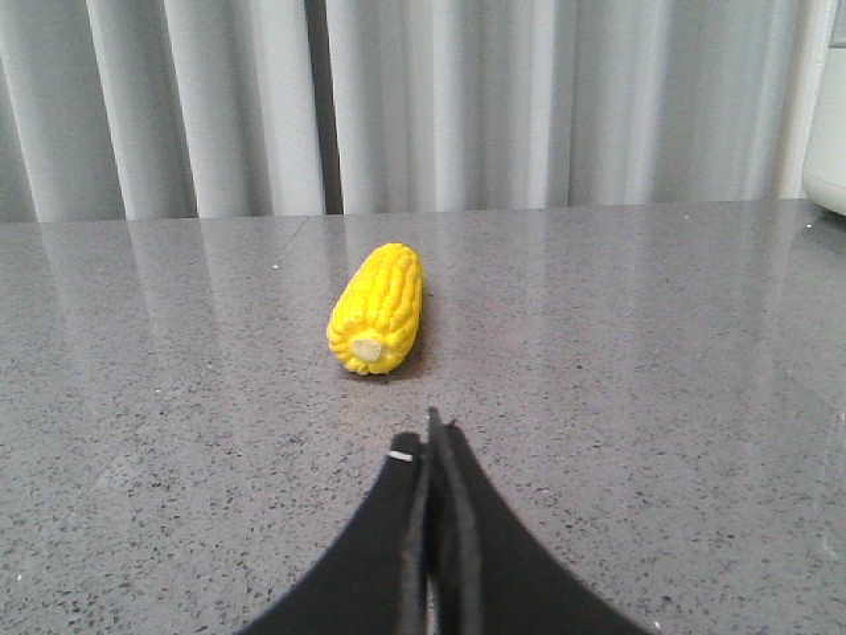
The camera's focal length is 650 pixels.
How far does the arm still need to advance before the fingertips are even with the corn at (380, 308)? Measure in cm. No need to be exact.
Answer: roughly 25 centimetres
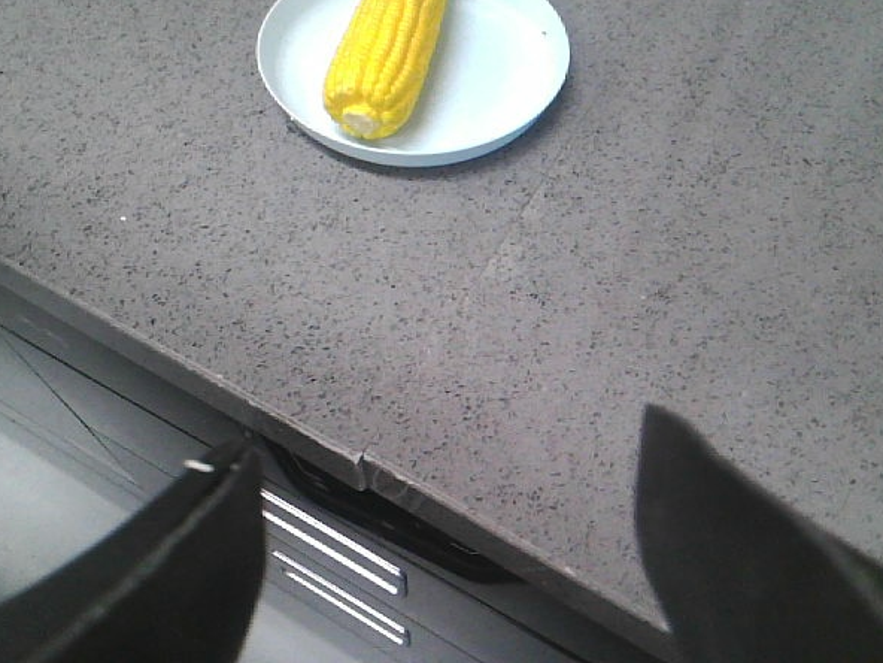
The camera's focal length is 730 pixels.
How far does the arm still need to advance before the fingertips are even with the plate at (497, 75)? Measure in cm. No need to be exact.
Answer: roughly 37 centimetres
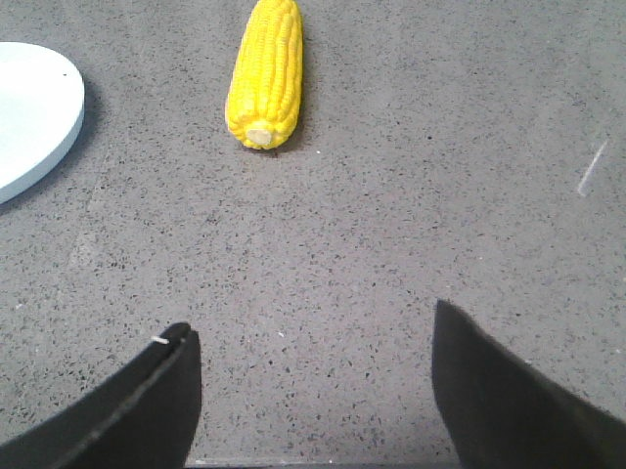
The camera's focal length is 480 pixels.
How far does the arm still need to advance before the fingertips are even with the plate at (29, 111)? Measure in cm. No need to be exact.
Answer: roughly 29 centimetres
